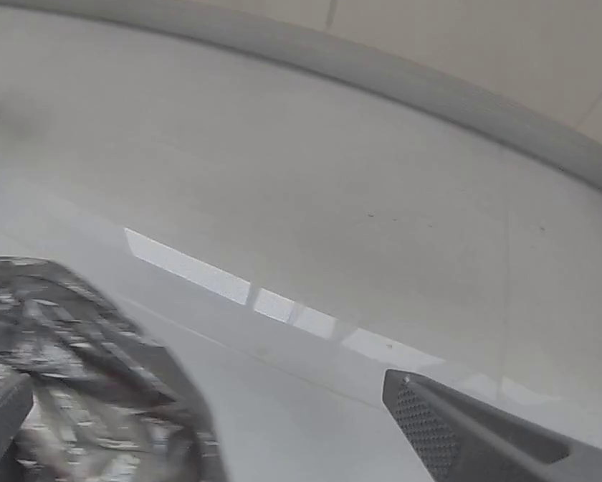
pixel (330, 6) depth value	43.8 cm.
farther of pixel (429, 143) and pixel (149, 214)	Pixel (429, 143).
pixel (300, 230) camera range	44.6 cm.
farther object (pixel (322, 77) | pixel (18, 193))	Pixel (322, 77).
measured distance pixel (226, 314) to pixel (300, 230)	13.3 cm.
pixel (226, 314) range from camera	38.1 cm.
